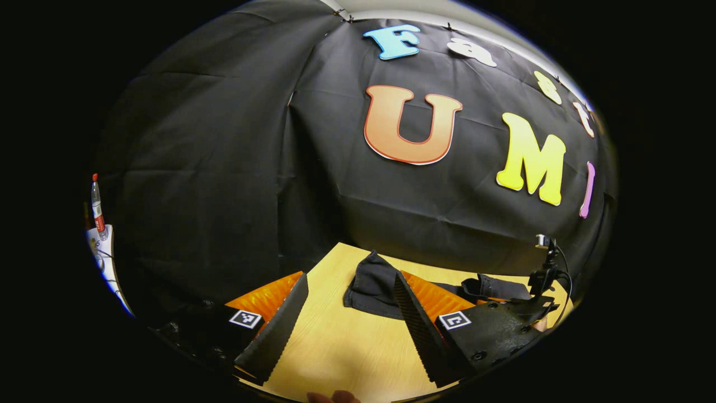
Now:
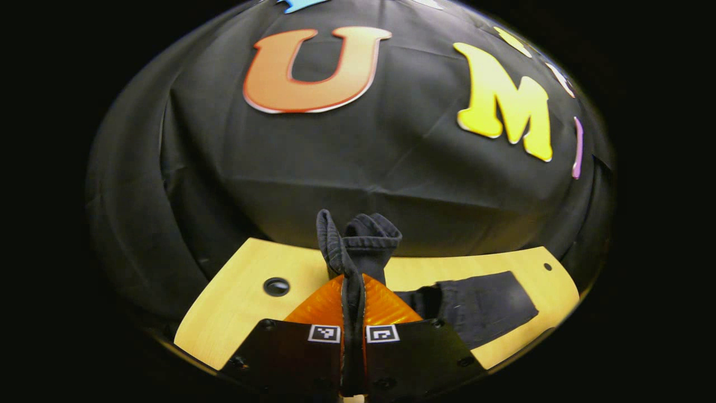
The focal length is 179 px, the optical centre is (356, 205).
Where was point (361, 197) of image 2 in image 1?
[431, 224]
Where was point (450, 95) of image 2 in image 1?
[493, 160]
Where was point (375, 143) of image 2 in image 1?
[446, 189]
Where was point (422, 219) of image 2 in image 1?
[468, 245]
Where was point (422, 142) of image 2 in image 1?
[476, 191]
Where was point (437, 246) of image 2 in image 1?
[475, 270]
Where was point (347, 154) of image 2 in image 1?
[428, 194]
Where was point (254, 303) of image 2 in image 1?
[339, 283]
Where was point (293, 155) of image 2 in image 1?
[392, 188]
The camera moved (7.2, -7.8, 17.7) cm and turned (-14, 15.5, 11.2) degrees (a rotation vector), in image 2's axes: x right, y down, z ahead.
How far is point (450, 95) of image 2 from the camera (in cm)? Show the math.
Same point in image 1: (493, 160)
Lens distortion: too large to triangulate
Estimated depth ~ 28.0 cm
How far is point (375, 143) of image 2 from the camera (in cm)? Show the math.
Same point in image 1: (446, 189)
Lens distortion: too large to triangulate
Estimated depth ~ 33.4 cm
